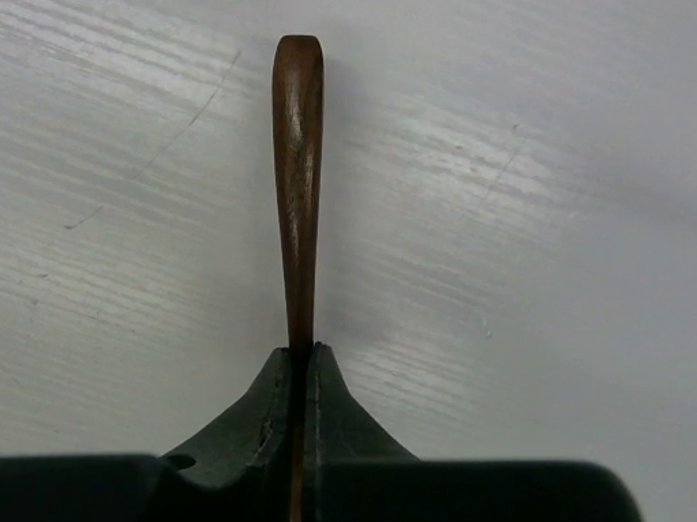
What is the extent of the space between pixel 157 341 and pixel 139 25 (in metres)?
0.087

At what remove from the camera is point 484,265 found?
0.162 m

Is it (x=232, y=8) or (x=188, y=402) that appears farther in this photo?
(x=188, y=402)

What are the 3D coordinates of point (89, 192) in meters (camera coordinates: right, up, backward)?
(-0.071, 0.019, -0.145)

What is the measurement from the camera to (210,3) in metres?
0.137

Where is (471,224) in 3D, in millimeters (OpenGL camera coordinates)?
(35, 10, -159)

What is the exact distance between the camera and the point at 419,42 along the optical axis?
145 millimetres

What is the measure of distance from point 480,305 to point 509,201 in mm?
32

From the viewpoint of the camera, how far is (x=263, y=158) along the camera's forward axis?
0.148 m

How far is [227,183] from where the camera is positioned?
0.488 feet

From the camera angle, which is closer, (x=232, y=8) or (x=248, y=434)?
(x=248, y=434)

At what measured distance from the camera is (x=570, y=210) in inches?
6.32

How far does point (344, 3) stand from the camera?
141 millimetres

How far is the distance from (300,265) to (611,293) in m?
0.102

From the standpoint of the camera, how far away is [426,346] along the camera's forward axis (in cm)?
16.7

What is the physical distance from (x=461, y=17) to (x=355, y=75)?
0.031m

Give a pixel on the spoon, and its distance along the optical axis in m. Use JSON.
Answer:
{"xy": [298, 164], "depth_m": 0.117}

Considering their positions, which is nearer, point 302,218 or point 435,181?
point 302,218
